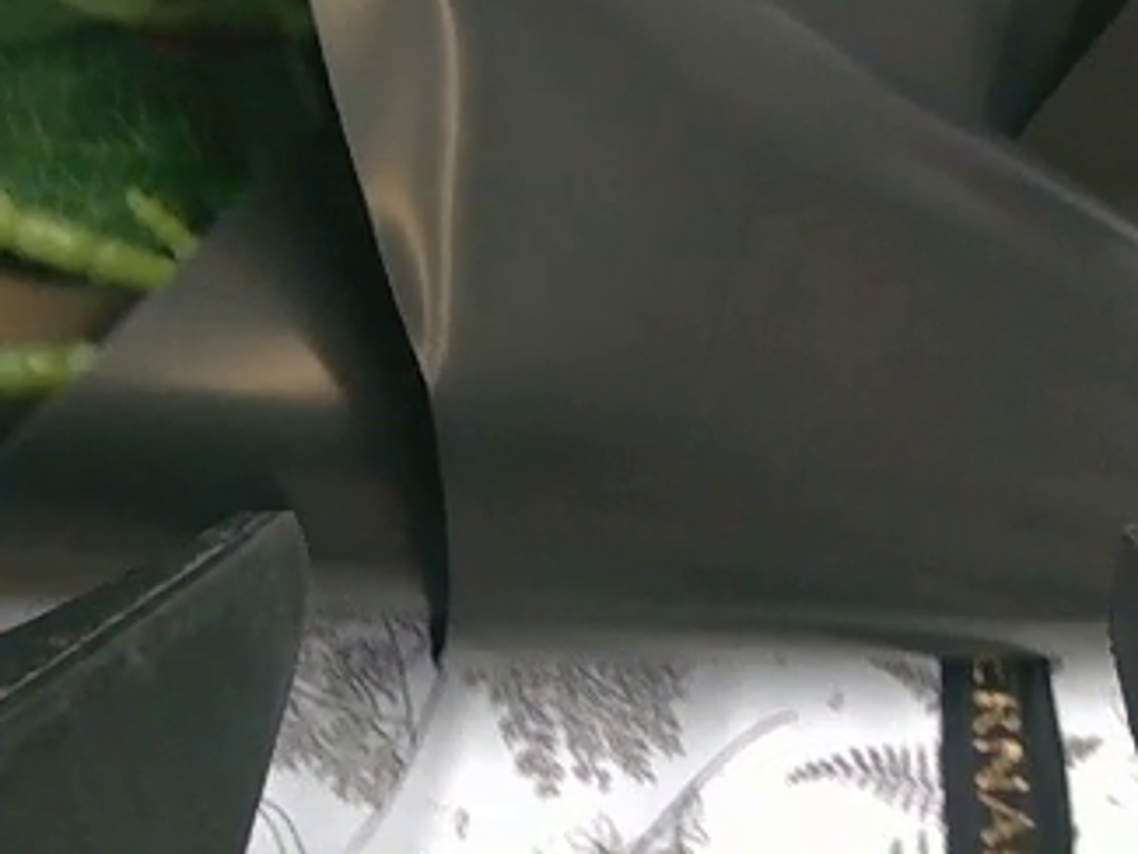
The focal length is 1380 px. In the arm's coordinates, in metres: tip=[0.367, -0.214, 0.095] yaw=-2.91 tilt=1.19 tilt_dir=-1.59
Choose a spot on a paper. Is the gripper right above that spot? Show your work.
Paper: pixel (779, 232)
Going straight down, the gripper lands at: (617, 566)
Offset right in the image: about 0.020 m
Offset up in the image: about 0.045 m
Image right, in the arm's axes = (cos(yaw), sin(yaw)) = (cos(-2.91), sin(-2.91)) = (-0.973, -0.230)
Image up, in the arm's axes = (-sin(yaw), cos(yaw)) = (0.230, -0.973)
Move = offset right * image right + offset up * image up = 0.020 * (-0.973, -0.230) + 0.045 * (0.230, -0.973) = (-0.009, -0.048) m
Target = tip + move = (0.367, -0.214) + (-0.009, -0.048) = (0.358, -0.262) m
Length of the move = sqrt((-0.009)^2 + (-0.048)^2) = 0.049 m
Lined up (within 0.02 m)? 0.049 >= 0.02, so no
